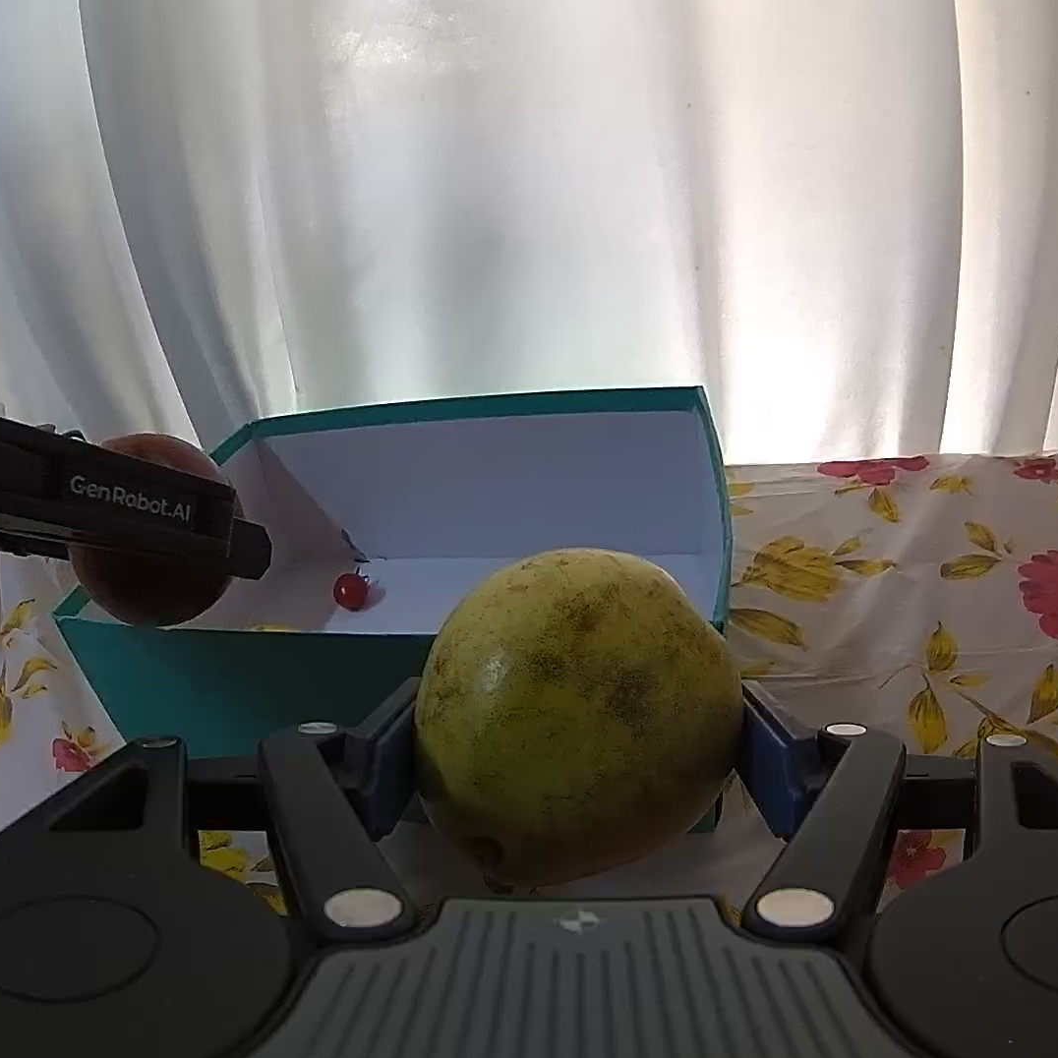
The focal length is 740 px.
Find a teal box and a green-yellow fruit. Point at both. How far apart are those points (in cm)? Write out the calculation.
Teal box: pixel (440, 490), depth ~ 44.1 cm
Green-yellow fruit: pixel (581, 702), depth ~ 9.6 cm
Offset in the image plane ~ 9.4 cm
Depth offset = 44.1 - 9.6 = 34.5 cm
Straight-line distance = sqrt(offset in the image plane**2 + depth offset**2) = sqrt(9.4**2 + 34.5**2) = 35.8 cm
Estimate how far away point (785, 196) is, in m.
0.428
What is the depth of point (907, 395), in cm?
49.3
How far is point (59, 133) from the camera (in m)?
0.428
